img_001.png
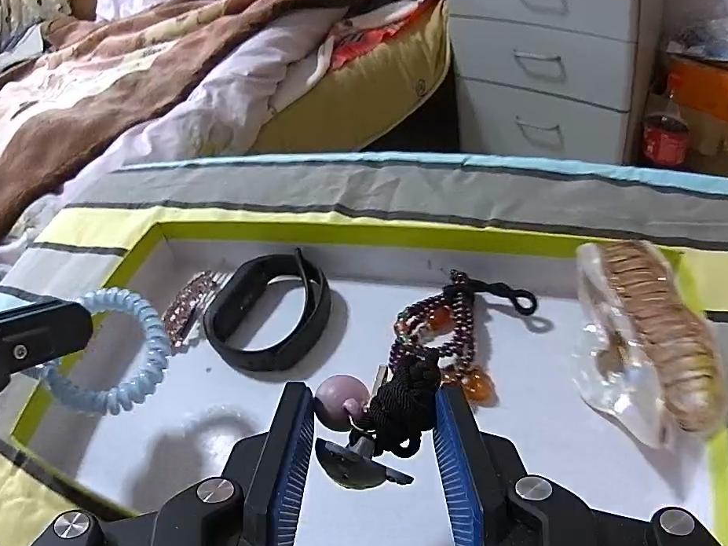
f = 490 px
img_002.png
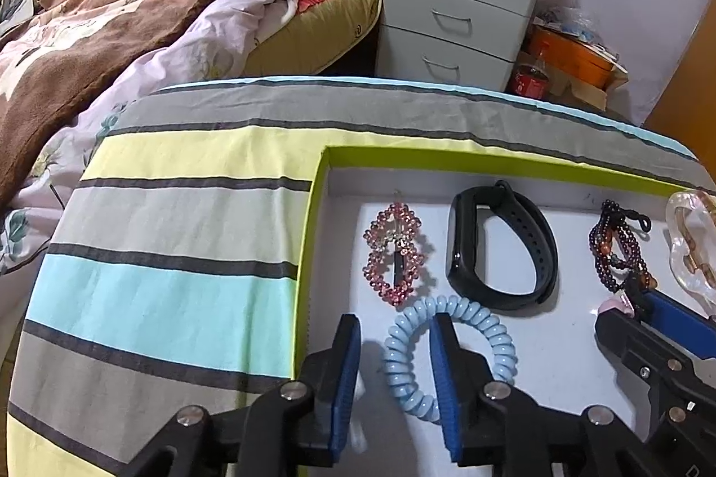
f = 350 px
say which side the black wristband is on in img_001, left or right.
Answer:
left
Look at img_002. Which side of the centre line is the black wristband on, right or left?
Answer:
right
